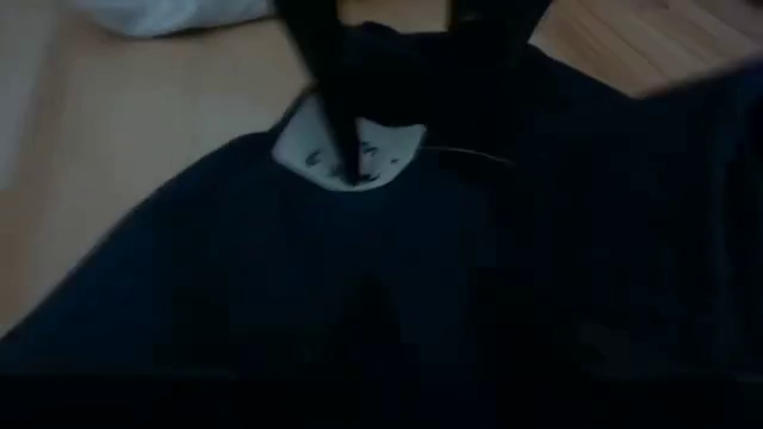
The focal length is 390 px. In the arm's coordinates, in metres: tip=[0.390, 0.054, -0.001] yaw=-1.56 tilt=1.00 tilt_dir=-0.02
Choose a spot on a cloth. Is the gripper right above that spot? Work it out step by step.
Cloth: at (279, 297)
Spot straight below the gripper: (416, 299)
Gap right in the image ≈ -0.042 m
Gap up in the image ≈ -0.001 m
Image right, in the arm's axes = (cos(yaw), sin(yaw)) = (cos(-1.56), sin(-1.56)) = (0.011, -1.000)
Image up, in the arm's axes = (-sin(yaw), cos(yaw)) = (1.000, 0.011)
Move = gap right × image right + gap up × image up = -0.042 × (0.011, -1.000) + (-0.001) × (1.000, 0.011) = (-0.001, 0.042) m
Goal = tip + move = (0.390, 0.054) + (-0.001, 0.042) = (0.389, 0.096) m
Length of the move = √((-0.001)² + 0.042²) = 0.042 m
Lined up (within 0.02 m)? 0.042 ≥ 0.02, so no
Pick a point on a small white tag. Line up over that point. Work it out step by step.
Small white tag: at (305, 154)
Spot straight below the gripper: (416, 299)
Gap right in the image ≈ -0.040 m
Gap up in the image ≈ 0.055 m
Image right, in the arm's axes = (cos(yaw), sin(yaw)) = (cos(-1.56), sin(-1.56)) = (0.011, -1.000)
Image up, in the arm's axes = (-sin(yaw), cos(yaw)) = (1.000, 0.011)
Move = gap right × image right + gap up × image up = -0.040 × (0.011, -1.000) + 0.055 × (1.000, 0.011) = (0.055, 0.041) m
Goal = tip + move = (0.390, 0.054) + (0.055, 0.041) = (0.445, 0.095) m
Length of the move = √(0.055² + 0.041²) = 0.069 m
Lined up before the move (within 0.02 m)? 0.069 ≥ 0.02, so no
